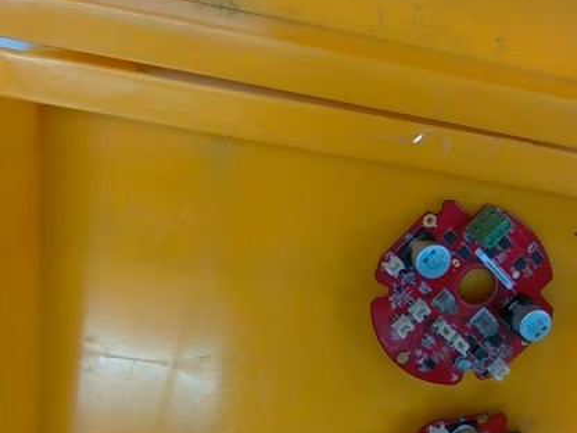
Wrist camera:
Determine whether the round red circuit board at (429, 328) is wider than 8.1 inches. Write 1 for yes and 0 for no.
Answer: 0
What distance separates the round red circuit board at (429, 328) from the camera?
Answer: 10.3 inches
